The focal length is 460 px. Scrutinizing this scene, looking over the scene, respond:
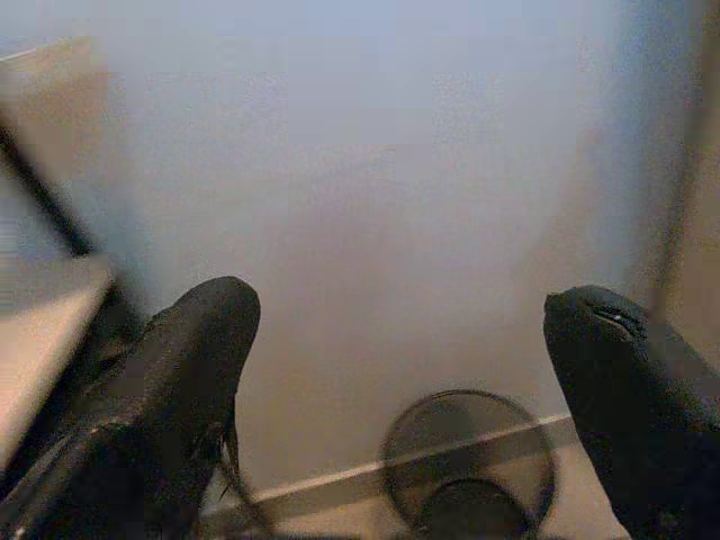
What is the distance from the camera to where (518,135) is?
0.55 m

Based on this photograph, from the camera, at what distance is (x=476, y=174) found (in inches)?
22.57

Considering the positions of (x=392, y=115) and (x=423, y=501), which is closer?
(x=392, y=115)

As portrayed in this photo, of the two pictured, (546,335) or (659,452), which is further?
(546,335)

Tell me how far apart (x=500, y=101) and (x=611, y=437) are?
20.22 inches

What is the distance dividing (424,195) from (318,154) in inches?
5.62

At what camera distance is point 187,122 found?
0.48 m

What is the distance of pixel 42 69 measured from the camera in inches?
16.74

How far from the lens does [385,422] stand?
0.81 metres

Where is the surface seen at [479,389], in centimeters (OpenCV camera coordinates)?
(20.5, 20.7, 80.4)

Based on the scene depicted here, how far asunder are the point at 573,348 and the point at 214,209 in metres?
0.51

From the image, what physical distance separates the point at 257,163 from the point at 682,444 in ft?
1.68

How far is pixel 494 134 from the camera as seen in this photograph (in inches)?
21.50

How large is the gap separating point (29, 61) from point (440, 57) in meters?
0.39

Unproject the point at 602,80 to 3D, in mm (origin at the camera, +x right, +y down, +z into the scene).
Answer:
(276, -220, 526)

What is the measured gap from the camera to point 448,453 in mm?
862

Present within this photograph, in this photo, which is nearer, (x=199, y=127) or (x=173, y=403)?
(x=173, y=403)

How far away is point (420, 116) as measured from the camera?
52.1 cm

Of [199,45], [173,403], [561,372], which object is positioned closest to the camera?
[173,403]

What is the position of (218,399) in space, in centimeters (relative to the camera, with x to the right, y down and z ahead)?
(-2.5, 2.2, 7.9)

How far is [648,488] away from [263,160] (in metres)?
0.51

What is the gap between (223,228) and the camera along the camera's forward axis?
55.9cm

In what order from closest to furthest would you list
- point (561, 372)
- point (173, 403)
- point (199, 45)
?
point (173, 403) < point (561, 372) < point (199, 45)
